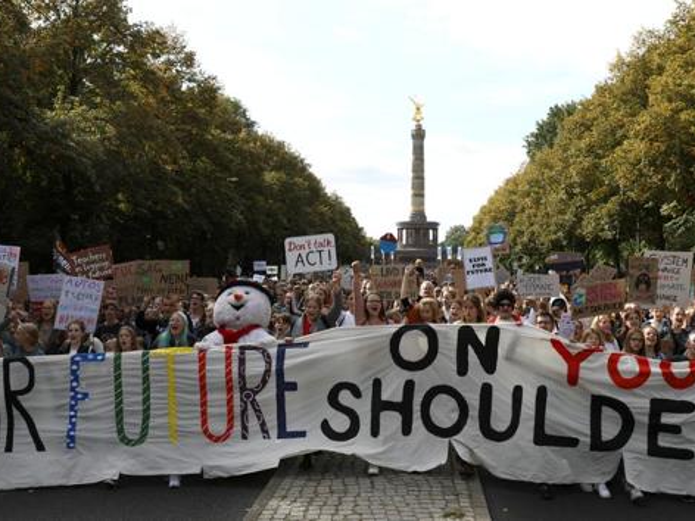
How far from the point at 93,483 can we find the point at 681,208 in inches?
1109

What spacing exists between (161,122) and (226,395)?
25.0m

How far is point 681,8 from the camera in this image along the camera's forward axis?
3760cm

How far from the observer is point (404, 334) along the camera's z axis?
8.23 m

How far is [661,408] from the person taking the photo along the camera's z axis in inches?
305

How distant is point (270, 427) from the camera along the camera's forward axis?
8.22 m

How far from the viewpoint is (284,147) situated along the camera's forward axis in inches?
2884

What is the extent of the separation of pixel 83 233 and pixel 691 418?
1107 inches

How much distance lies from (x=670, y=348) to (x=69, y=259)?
30.9 feet

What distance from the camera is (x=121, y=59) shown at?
108 ft

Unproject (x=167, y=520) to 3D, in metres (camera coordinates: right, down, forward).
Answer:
(-1.26, 1.82, 6.98)

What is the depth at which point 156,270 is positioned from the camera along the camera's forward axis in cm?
1688

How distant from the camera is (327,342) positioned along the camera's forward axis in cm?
836

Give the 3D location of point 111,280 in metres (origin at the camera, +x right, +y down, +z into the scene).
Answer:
(-4.02, 0.34, 17.03)

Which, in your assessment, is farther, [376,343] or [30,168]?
[30,168]

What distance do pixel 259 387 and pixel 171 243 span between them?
110ft

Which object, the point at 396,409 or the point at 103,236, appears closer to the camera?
the point at 396,409

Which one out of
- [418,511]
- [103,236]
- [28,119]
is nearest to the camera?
[418,511]

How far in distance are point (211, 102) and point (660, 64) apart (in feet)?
57.0

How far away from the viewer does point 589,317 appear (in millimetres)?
13615

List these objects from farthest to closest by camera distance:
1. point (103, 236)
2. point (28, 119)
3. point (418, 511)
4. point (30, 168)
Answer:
1. point (103, 236)
2. point (30, 168)
3. point (28, 119)
4. point (418, 511)

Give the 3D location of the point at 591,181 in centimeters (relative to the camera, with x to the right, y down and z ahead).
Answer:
(1133, -366, 4595)

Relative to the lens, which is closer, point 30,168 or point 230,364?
point 230,364
